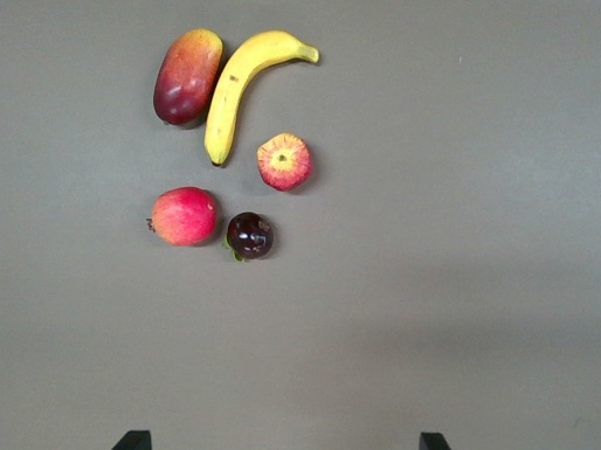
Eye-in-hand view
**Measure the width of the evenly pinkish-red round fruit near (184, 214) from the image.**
Just about 7.8 centimetres.

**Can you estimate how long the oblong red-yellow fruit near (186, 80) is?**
About 11.7 centimetres.

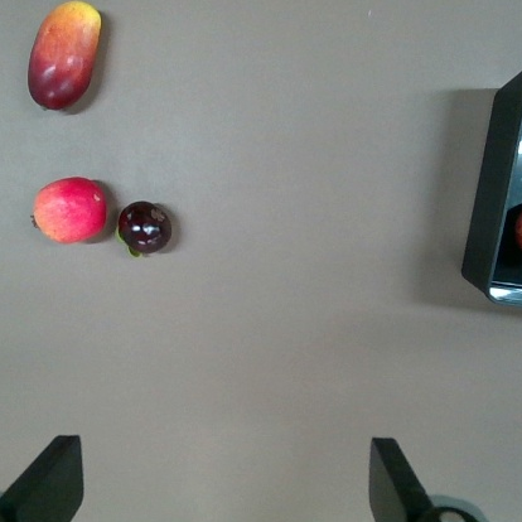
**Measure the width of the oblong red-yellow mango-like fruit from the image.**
Just about 6.3 centimetres.

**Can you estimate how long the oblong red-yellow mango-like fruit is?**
About 11.7 centimetres.

